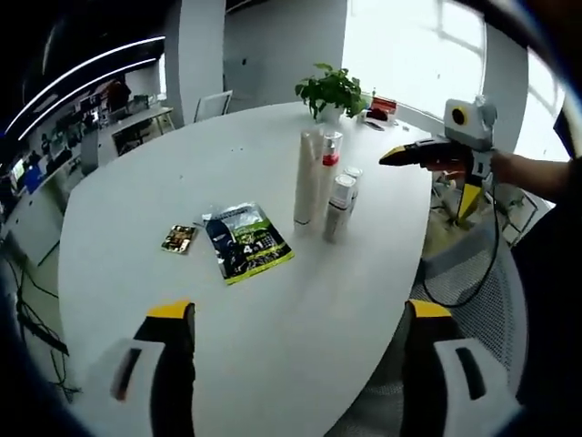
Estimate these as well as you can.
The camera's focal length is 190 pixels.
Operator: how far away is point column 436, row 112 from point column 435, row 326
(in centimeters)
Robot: Around 251.8 cm, point to point.
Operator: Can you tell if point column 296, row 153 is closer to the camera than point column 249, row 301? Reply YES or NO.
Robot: NO
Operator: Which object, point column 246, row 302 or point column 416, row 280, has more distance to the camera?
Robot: The more distant is point column 416, row 280.
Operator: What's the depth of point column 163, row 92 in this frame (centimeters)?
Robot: Roughly 337.0 cm from the viewpoint.
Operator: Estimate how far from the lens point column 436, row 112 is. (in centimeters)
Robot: That's 153.1 cm.
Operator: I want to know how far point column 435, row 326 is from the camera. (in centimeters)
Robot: 6.3 cm from the camera.
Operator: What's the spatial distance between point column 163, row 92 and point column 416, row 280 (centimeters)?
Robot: Estimated: 593.8 cm.
